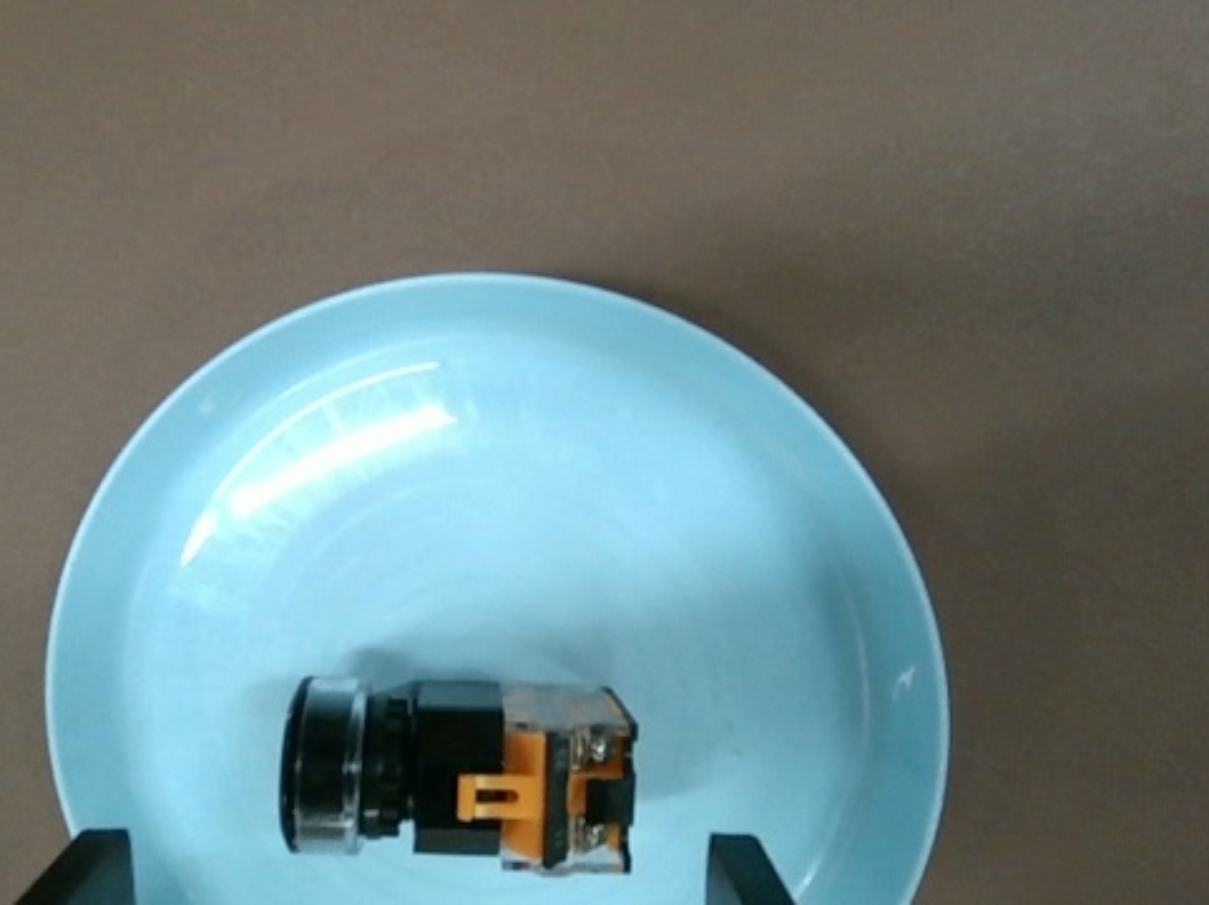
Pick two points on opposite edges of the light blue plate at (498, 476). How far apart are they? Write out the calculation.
Physical size ≈ 18.3 cm
Edges: (49, 692), (943, 692)
Apparent size = 943 - 49 = 894 px
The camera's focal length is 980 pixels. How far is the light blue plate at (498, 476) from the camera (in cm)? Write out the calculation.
Depth = focal length × physical size / apparent size = 980 × 18.3 / 894 = 20.1 cm
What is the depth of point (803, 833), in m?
0.206
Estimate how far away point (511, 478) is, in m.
0.205
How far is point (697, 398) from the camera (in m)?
0.190
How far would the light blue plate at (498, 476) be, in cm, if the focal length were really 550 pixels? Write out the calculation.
Depth = focal length × physical size / apparent size = 550 × 18.3 / 894 = 11.3 cm
